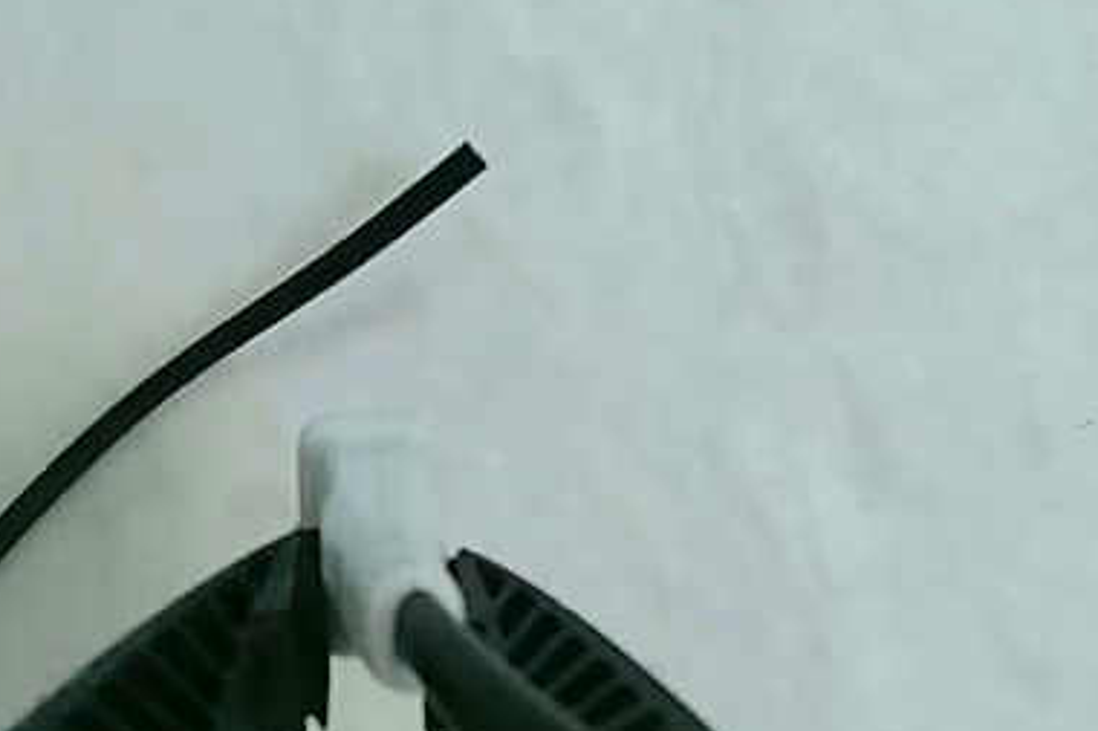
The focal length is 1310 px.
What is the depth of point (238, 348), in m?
0.22
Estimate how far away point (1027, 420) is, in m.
0.21
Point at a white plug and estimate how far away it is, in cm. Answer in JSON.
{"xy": [362, 489], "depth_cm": 13.7}
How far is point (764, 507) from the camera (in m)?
0.21
